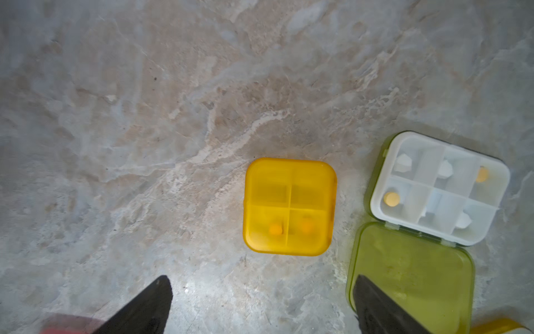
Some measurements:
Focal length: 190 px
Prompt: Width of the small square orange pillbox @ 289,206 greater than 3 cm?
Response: Yes

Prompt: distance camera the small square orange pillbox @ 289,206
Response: About 15 cm

